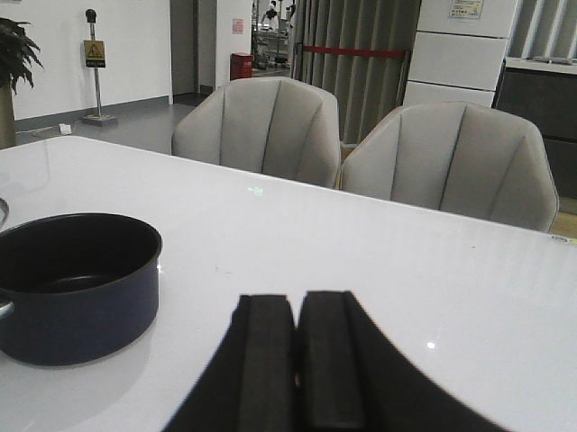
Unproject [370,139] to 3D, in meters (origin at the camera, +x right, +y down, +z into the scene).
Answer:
(0.216, -0.169, 1.138)

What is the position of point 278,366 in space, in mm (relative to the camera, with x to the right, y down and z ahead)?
(-2, 32, 87)

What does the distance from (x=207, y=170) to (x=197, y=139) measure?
1.033ft

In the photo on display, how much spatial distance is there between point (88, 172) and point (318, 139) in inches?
22.20

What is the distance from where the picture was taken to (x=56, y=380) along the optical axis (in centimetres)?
39.9

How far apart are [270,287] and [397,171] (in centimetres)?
68.7

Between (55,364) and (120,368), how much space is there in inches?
2.25

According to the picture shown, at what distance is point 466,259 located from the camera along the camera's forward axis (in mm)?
689

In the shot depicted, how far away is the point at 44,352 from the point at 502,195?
97.9 centimetres

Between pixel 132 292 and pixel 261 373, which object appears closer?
pixel 261 373

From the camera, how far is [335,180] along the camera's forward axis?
1137mm

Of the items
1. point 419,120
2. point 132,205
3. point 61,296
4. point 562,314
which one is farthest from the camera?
point 419,120

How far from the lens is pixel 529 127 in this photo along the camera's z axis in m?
1.065

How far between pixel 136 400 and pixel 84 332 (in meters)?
0.077

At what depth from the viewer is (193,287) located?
55.7 centimetres

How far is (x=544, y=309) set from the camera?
0.581 metres

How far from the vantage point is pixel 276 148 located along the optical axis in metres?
1.282

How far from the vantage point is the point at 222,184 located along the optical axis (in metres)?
0.907

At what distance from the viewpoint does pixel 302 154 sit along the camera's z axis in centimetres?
121.5

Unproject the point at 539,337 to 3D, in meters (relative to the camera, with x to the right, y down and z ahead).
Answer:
(0.297, 0.154, 0.525)

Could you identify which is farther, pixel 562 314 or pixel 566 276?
pixel 566 276

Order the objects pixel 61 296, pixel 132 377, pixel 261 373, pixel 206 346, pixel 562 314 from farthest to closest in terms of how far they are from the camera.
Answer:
pixel 562 314 → pixel 206 346 → pixel 132 377 → pixel 61 296 → pixel 261 373

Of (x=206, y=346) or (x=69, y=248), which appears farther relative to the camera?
(x=69, y=248)
